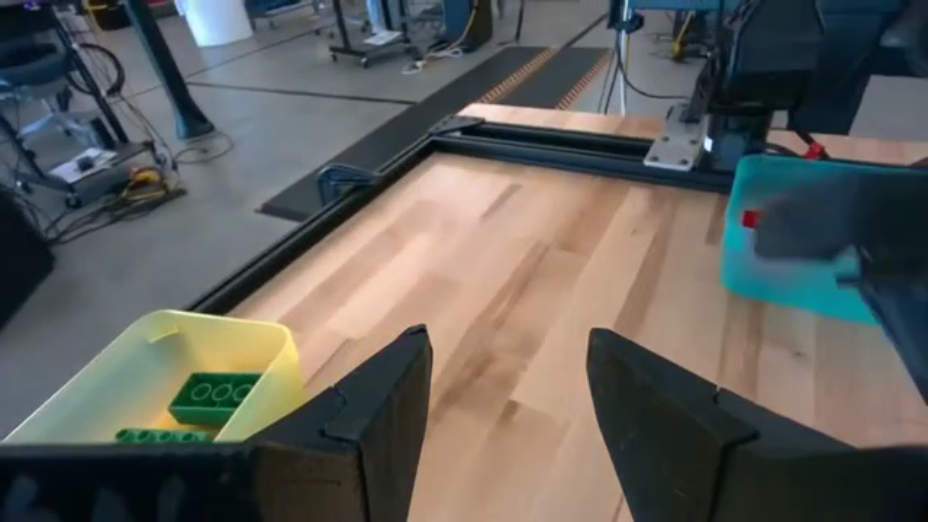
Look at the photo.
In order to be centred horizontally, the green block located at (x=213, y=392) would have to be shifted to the right.
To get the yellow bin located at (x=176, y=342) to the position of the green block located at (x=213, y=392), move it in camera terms 3.8 cm right, 3.1 cm down and 1.9 cm back.
